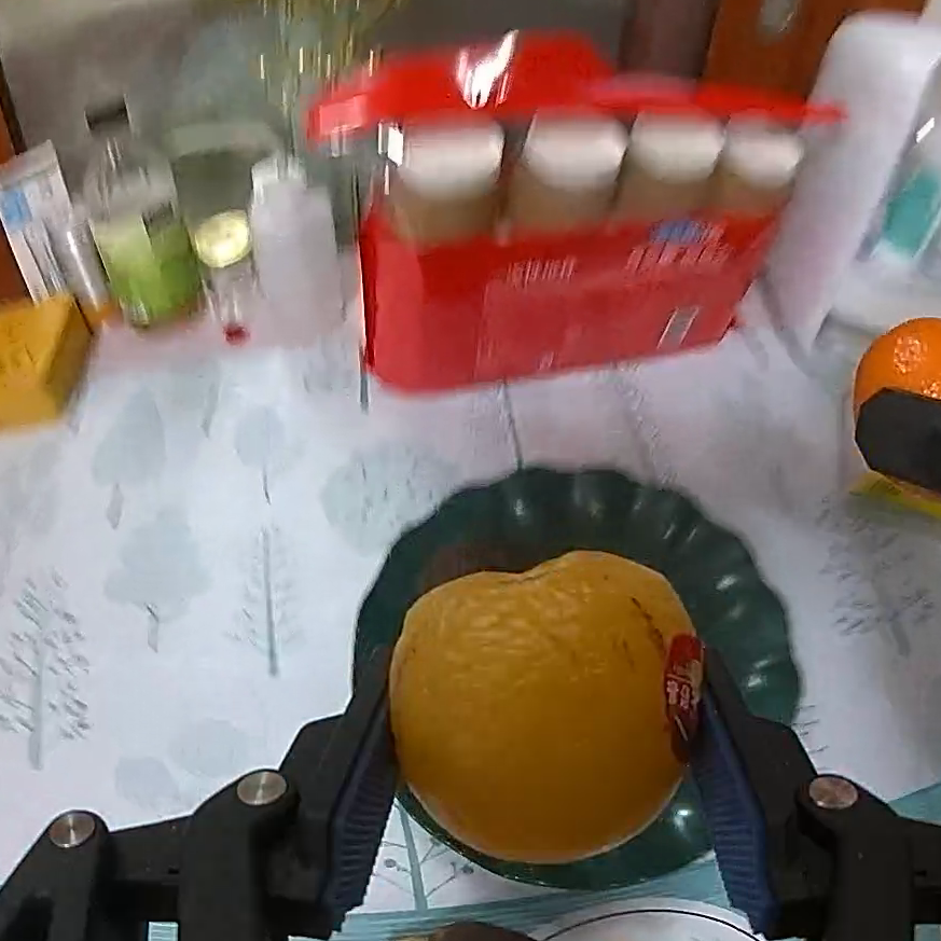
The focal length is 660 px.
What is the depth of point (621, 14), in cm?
44.7
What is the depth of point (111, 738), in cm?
29.7
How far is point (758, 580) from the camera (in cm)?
37.1
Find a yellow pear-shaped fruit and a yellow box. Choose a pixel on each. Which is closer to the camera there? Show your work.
Yellow pear-shaped fruit: pixel (538, 742), depth: about 8.3 cm
Yellow box: pixel (4, 367), depth: about 37.5 cm
Depths: 8.3 < 37.5
Closer: yellow pear-shaped fruit
